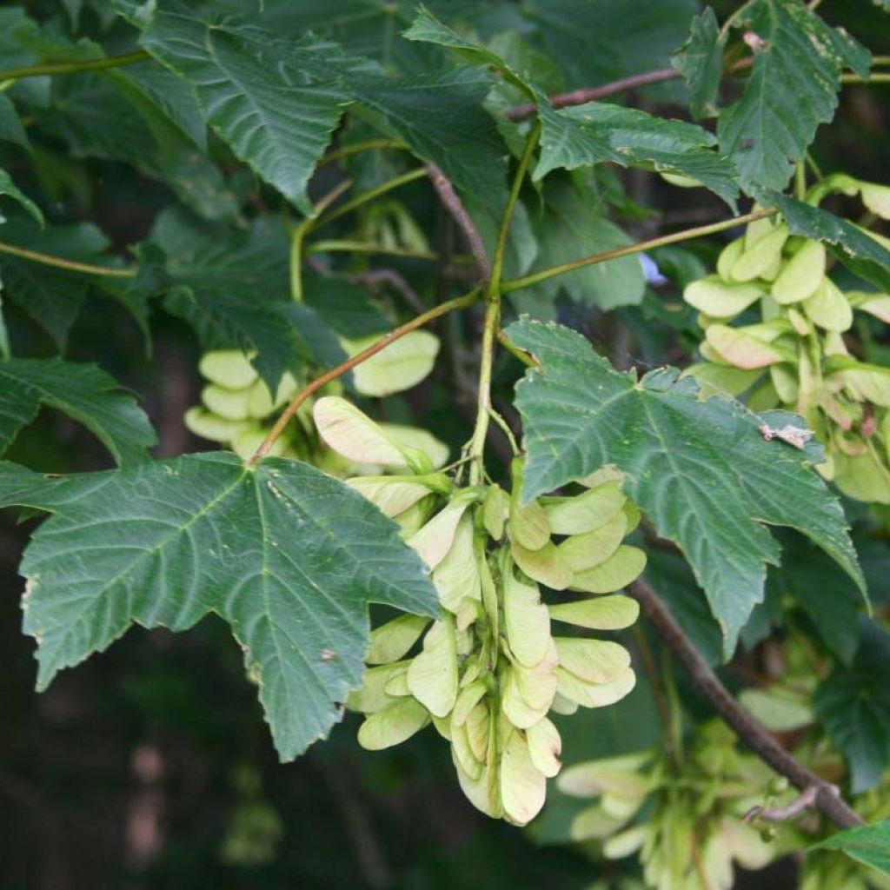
<question>How long is the thin twig @ (637,248) in reality?</question>
<answer>7.9 centimeters</answer>
<question>How wide should I open the fingers to get around the seed pod @ (362,437)?</question>
<answer>1.1 centimeters</answer>
<question>need width of the brown branch @ (738,712)</question>
<answer>0.7 centimeters</answer>
<question>Which is the closer of the two, the seed pod @ (362,437) or the brown branch @ (738,712)?</question>
<answer>the seed pod</answer>
<question>how long is the seed pod @ (362,437) actually, not in the image</question>
<answer>3.4 centimeters</answer>
<question>open gripper how much for the hanging seed cluster @ (493,618)?</question>
<answer>6.9 centimeters</answer>
<question>Longest side of the hanging seed cluster @ (493,618) — how long?</question>
<answer>11.2 centimeters</answer>
<question>I'd like to know the width of the thin twig @ (637,248).</question>
<answer>0.2 centimeters</answer>
